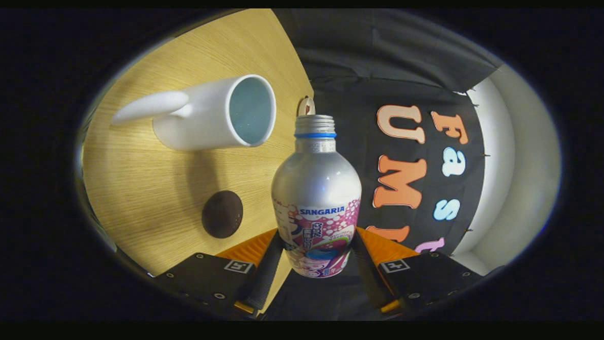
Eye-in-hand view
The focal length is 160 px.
- Quick one: how much further out is the dark round coaster near 222,214 than the silver bottle near 316,185?
- 5.6 inches
- Of the surface at 231,149 and the surface at 205,136, which lies nearer to the camera?
- the surface at 205,136
- The surface at 327,244 or the surface at 223,192, which one's closer?
- the surface at 327,244
- Can you tell how far the white cup near 211,115 is from the camera?
- 4.2 inches
